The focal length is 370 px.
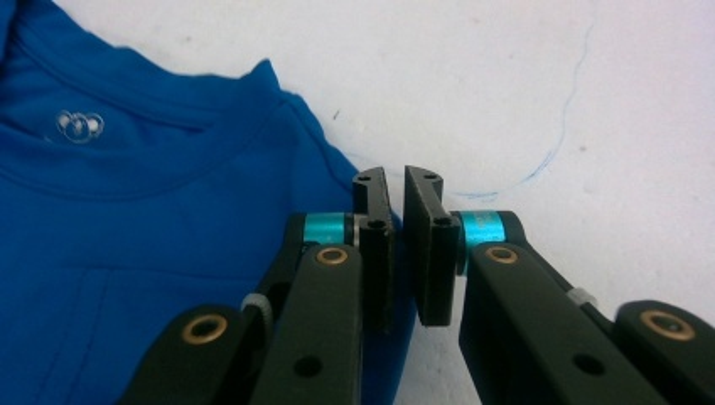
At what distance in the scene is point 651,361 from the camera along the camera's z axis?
0.05 meters

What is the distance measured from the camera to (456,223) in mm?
78

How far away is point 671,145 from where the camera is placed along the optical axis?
0.12 m

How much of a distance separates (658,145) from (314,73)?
125mm

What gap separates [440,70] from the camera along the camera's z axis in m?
0.14

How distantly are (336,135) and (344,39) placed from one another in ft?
0.16

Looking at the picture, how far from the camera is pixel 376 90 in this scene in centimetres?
13.8

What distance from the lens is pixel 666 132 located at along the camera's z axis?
0.13 metres

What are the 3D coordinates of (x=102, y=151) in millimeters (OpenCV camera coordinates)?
(-86, -17, 123)

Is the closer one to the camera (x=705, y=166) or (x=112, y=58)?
(x=705, y=166)

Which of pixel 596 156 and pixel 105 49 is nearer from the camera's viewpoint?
pixel 596 156

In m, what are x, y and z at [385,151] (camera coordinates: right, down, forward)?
(0.010, -0.018, 0.127)

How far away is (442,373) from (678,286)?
0.07 metres

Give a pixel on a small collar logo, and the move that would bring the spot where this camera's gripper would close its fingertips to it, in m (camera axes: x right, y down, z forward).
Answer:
[80, 125], offset (-0.106, -0.033, 0.016)

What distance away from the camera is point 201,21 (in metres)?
0.16

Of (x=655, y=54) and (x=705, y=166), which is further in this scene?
(x=655, y=54)

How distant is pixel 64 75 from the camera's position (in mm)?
140

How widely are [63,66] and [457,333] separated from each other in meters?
0.17
